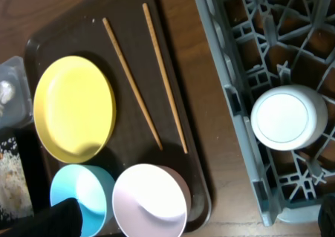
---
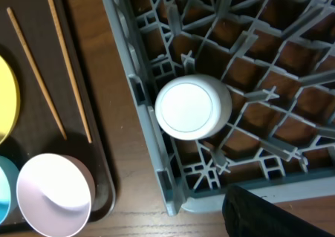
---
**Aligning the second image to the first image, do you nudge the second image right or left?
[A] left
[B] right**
B

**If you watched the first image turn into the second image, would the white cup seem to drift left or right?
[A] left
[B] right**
A

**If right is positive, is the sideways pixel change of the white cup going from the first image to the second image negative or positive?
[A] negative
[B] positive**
A

